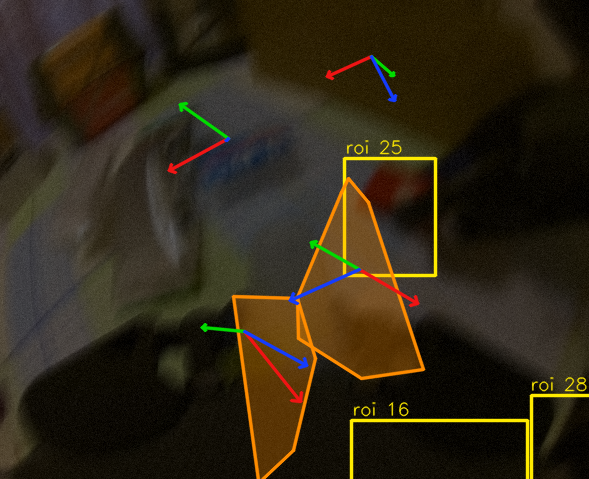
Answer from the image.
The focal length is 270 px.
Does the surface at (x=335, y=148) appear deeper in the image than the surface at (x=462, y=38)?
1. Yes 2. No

1. Yes

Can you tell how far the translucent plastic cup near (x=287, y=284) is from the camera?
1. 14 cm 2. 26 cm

1. 14 cm

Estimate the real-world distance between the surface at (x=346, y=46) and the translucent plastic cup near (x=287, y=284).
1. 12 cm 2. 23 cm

2. 23 cm

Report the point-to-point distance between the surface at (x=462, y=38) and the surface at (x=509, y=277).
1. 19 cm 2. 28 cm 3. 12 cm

1. 19 cm

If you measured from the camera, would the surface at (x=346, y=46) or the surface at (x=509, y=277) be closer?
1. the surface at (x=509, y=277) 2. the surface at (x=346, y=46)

1. the surface at (x=509, y=277)

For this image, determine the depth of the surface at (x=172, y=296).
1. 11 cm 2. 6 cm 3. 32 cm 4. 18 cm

4. 18 cm

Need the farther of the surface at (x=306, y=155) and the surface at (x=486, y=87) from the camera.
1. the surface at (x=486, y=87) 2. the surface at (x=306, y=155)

2. the surface at (x=306, y=155)

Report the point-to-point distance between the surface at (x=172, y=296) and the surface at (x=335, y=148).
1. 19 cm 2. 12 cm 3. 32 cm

1. 19 cm

